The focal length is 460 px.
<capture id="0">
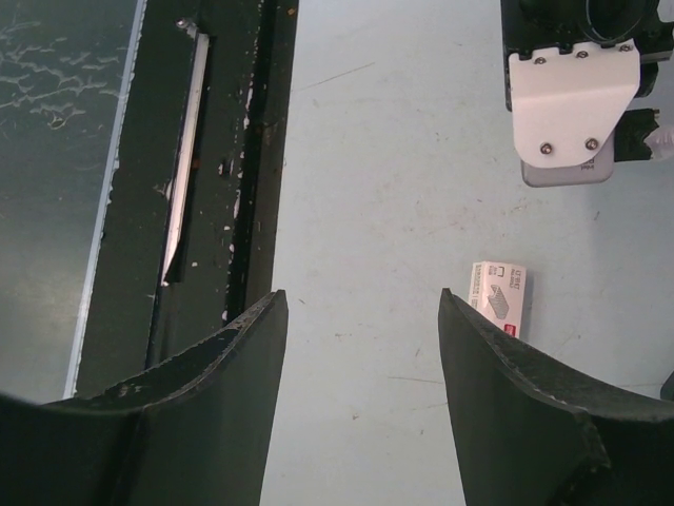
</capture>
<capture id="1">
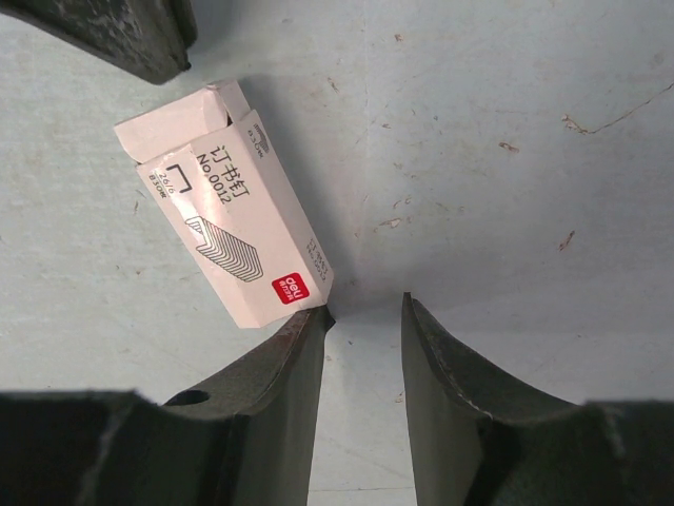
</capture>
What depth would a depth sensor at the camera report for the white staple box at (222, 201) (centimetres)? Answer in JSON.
{"answer_cm": 11.4}
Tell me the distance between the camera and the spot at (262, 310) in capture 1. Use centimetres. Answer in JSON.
{"answer_cm": 12.9}
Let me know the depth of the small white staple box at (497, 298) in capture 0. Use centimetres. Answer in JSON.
{"answer_cm": 30.2}
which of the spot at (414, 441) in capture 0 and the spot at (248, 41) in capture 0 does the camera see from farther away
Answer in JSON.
{"answer": "spot at (248, 41) in capture 0"}
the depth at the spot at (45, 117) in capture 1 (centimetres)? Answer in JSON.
{"answer_cm": 12.5}
